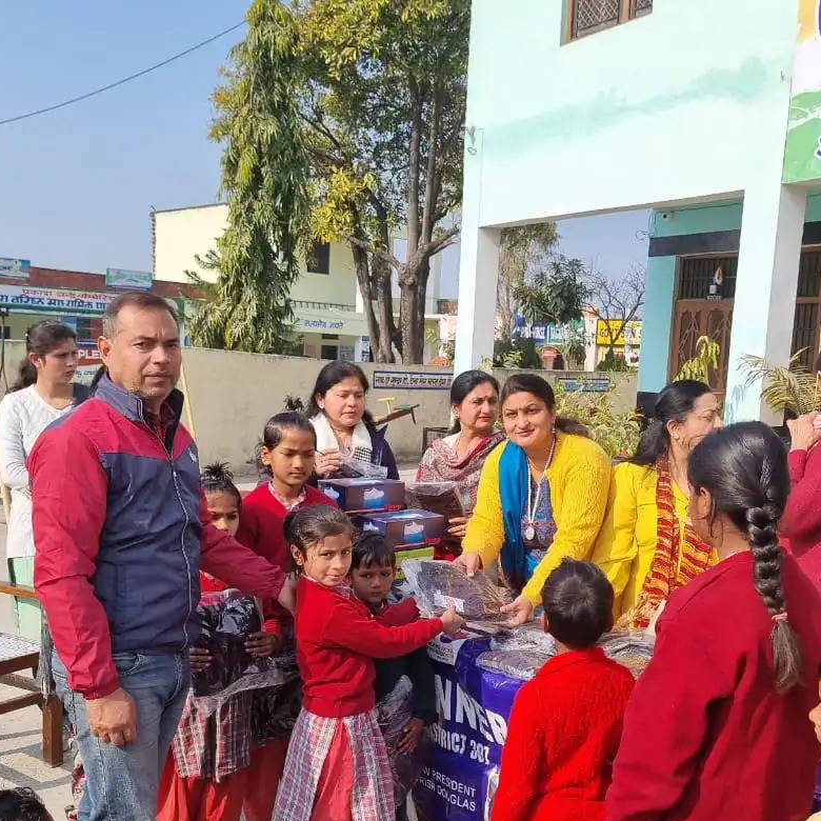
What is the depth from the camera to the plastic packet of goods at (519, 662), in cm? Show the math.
Edges: (477, 661), (541, 667)
True size parallel to the image plane ≈ 19.2 cm
Size in pixels = sqrt((541 - 477)^2 + (667 - 661)^2) = 64 px
Focal length ≈ 960 px
Depth = focal length * true size / size in pixels = 960 * 19.2 / 64 = 288.0 cm
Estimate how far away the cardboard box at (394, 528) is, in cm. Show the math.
Edges: (355, 526), (444, 518)
True size parallel to the image plane ≈ 33.8 cm
Size in pixels = sqrt((444 - 355)^2 + (526 - 518)^2) = 89 px
Depth = focal length * true size / size in pixels = 960 * 33.8 / 89 = 364.6 cm
